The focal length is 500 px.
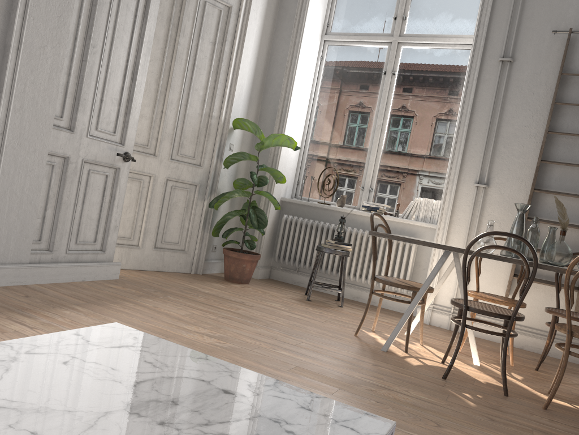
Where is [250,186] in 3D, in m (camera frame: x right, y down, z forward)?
(-0.41, -0.38, 5.29)

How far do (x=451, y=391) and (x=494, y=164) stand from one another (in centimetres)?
252

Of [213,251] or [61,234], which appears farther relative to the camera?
[213,251]

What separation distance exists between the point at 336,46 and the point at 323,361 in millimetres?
4121

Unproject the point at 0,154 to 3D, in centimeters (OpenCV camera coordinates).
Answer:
(-175, -41, 304)

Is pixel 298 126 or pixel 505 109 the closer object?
pixel 505 109

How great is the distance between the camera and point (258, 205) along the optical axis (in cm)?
558

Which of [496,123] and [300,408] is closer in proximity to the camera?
[300,408]

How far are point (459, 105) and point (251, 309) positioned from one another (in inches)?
122

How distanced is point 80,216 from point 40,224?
0.33 metres

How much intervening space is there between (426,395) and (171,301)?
1.93 meters

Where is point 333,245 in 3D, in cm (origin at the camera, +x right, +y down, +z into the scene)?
(43, 23, 486)

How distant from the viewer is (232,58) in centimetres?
499

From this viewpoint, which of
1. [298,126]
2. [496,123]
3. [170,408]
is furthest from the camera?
[298,126]

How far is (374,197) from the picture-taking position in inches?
219

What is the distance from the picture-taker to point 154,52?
450 cm

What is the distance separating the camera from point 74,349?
1196 millimetres

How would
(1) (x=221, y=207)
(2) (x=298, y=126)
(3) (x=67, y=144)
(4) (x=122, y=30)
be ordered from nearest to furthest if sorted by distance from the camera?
1. (3) (x=67, y=144)
2. (4) (x=122, y=30)
3. (1) (x=221, y=207)
4. (2) (x=298, y=126)

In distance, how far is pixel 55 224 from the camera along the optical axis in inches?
139

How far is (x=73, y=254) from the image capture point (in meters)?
3.70

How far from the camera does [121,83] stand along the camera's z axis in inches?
152

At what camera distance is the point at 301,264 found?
5.42 metres

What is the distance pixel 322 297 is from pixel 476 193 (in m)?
1.81
